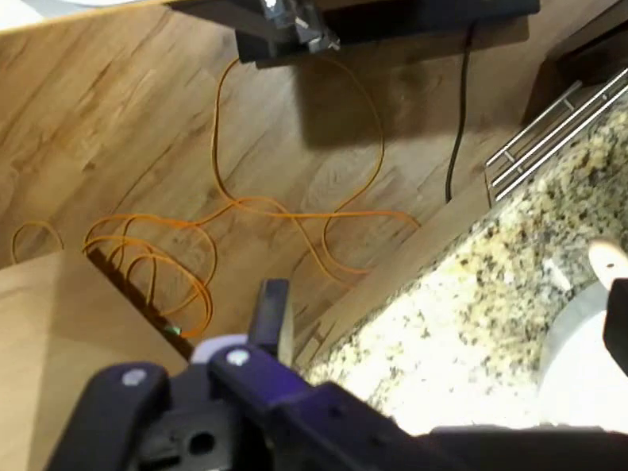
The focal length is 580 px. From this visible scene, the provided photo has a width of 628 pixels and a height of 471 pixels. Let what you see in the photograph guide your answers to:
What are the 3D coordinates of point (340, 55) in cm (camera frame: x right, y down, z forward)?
(6.6, -42.9, 139.9)

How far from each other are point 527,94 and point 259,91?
0.644 meters

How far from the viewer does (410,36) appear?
125.3 centimetres

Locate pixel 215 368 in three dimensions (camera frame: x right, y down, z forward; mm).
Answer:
(-19, 26, 112)

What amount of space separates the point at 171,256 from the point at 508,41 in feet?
3.361

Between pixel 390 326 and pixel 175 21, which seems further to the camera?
pixel 175 21

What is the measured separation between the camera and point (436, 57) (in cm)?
134.5

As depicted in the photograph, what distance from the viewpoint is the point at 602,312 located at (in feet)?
1.421

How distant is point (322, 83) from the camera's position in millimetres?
1425

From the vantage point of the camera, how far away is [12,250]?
176.3cm

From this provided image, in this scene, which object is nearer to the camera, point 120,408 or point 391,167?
point 120,408

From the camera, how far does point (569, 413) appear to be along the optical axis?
45.6cm

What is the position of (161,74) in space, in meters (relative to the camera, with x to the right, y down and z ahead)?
(-0.390, -0.414, 1.528)

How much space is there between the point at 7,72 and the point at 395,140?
3.537 ft

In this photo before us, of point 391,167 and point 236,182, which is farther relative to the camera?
point 236,182

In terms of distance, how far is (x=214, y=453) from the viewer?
0.117m

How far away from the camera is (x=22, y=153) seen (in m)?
1.685

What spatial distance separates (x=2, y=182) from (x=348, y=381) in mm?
1474

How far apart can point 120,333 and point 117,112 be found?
1.919 feet

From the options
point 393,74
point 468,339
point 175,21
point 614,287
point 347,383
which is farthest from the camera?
point 175,21

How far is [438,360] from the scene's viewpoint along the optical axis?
0.585 meters

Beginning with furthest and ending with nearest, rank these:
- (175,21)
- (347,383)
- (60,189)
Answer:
1. (60,189)
2. (175,21)
3. (347,383)

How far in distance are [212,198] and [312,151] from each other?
0.305m
